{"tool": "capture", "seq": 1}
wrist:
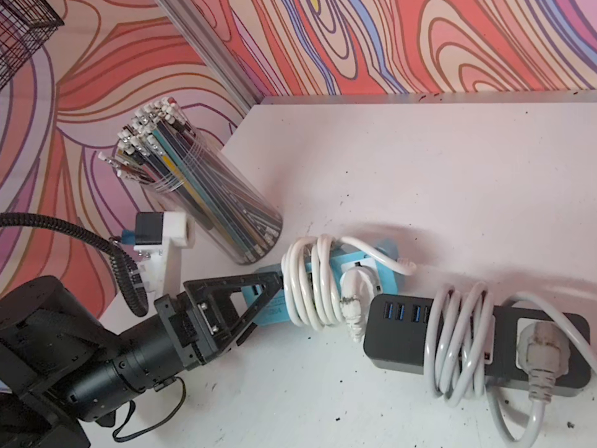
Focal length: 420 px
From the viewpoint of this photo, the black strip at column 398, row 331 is 29.8 cm away.
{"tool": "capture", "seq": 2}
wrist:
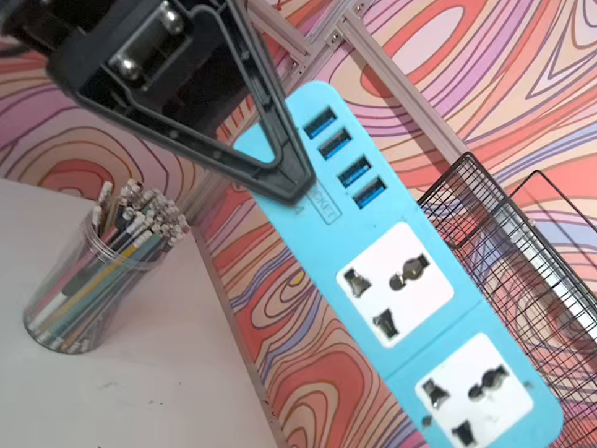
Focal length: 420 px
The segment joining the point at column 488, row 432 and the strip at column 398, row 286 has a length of 6.2 cm.
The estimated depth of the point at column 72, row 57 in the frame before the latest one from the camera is 69.9 cm.
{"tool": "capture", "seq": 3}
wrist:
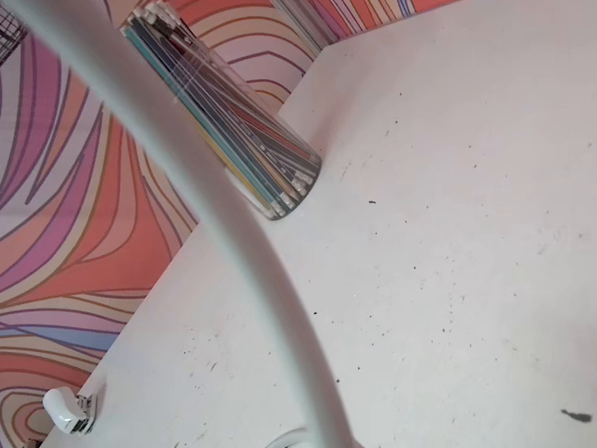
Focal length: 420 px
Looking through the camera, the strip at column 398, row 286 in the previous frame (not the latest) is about 15.8 cm away.
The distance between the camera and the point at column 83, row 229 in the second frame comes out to 47.5 cm.
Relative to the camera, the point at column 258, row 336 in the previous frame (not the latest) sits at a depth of 73.5 cm.
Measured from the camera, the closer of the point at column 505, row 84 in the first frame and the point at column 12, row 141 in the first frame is the point at column 505, row 84 in the first frame.
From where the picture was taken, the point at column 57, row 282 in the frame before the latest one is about 49.5 cm away.
